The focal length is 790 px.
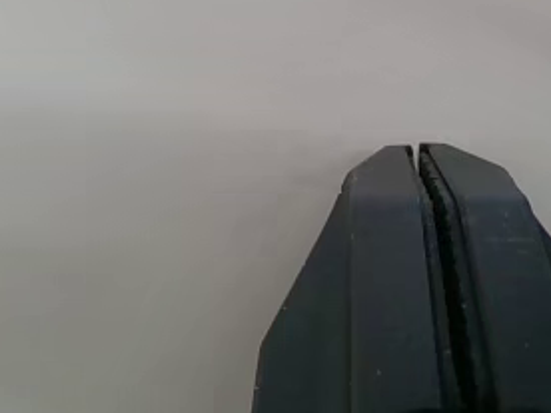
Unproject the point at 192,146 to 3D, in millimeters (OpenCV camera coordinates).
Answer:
(-12, -9, 114)

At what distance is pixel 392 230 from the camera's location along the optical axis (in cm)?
7.2

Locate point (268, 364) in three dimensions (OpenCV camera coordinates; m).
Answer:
(0.000, 0.012, 0.065)

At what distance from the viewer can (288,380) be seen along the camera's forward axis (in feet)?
0.21

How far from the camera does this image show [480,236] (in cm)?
7.1

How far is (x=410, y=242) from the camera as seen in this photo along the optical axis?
0.07 meters

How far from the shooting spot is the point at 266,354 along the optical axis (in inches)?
2.62

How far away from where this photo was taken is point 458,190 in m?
0.08

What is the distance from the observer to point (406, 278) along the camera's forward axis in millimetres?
68

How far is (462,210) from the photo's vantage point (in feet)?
0.24

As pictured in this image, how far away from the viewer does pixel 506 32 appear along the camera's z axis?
4.58 inches
